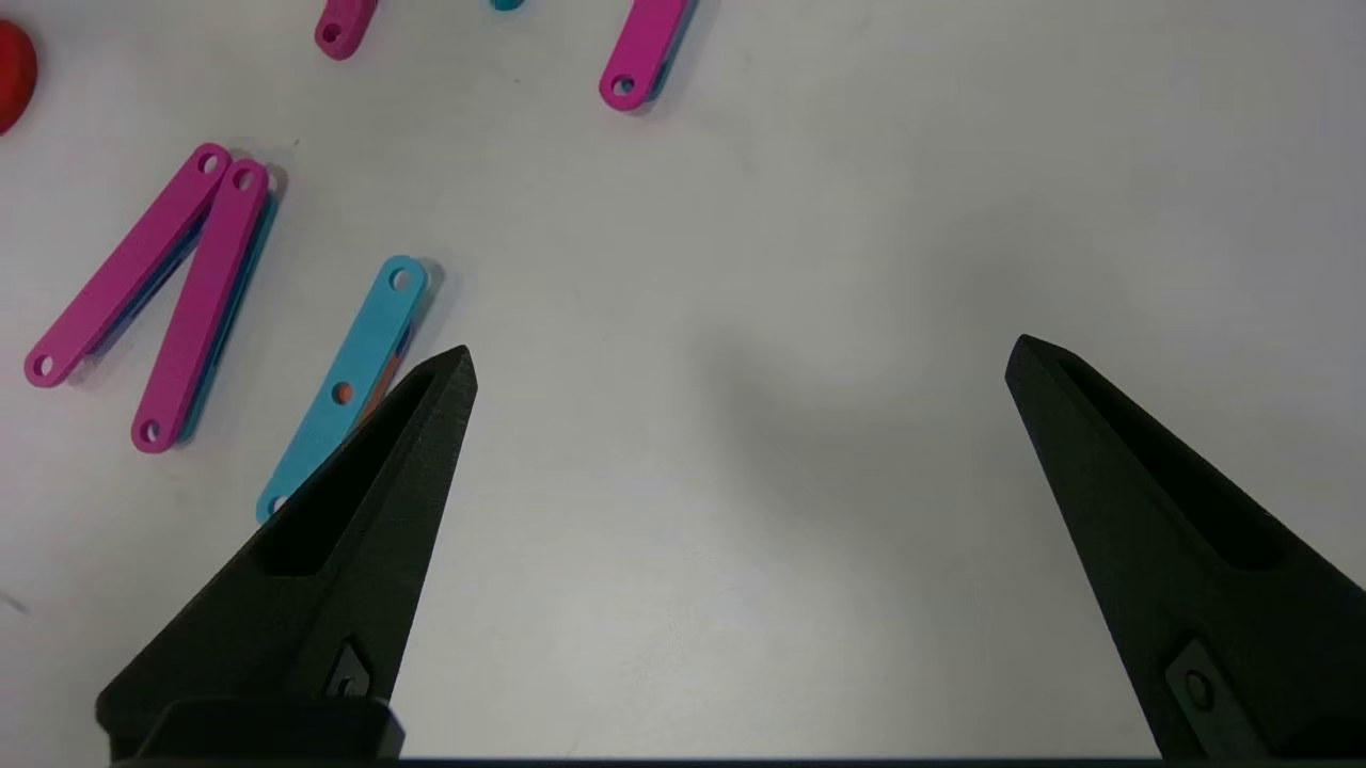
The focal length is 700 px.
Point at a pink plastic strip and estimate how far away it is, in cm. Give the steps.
Location: (206, 294)
Endpoints: (149, 453), (254, 161)
Span in the image = √((254 - 149)² + (453 - 161)²) = 310 px
Actual span ≈ 12.9 cm
Depth = focal length · actual span / span in the image = 700 · 12.9 / 310 = 29.1 cm
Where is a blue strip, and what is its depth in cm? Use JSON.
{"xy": [377, 337], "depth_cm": 27.2}
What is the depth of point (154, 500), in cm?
29.1
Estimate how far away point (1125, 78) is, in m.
0.253
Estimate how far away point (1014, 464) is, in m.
0.239
